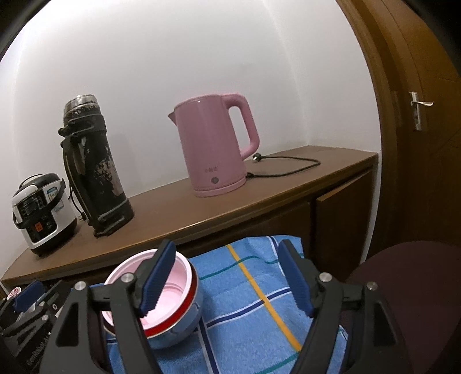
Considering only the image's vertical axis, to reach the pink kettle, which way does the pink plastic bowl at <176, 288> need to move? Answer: up
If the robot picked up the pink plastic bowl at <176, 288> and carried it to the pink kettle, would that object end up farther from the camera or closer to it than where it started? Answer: farther
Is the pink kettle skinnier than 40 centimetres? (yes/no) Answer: yes
